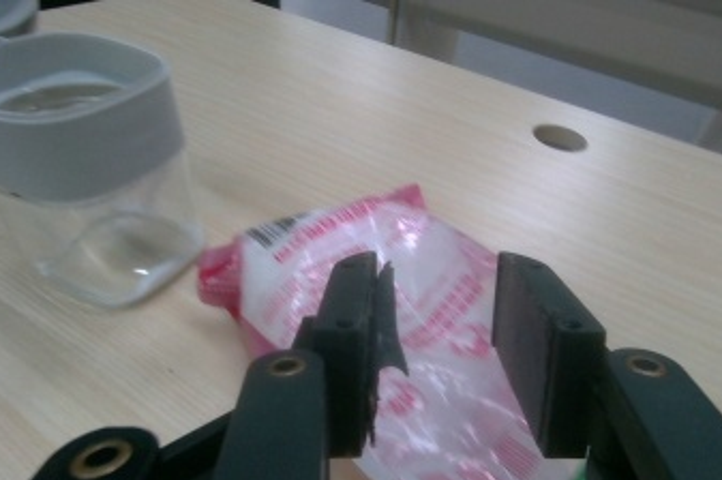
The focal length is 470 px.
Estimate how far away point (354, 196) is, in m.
0.325
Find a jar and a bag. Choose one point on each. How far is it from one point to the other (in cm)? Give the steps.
Jar: at (80, 172), depth: about 17.9 cm
Bag: at (440, 371), depth: about 17.2 cm
Gap in the image plane: about 15.8 cm
Depth gap = 17.9 - 17.2 = 0.7 cm
Straight-line distance = sqrt(gap in the image plane^2 + depth gap^2) = sqrt(15.8^2 + 0.7^2) = 15.8 cm
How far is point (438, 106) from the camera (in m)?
0.445
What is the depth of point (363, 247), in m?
0.205
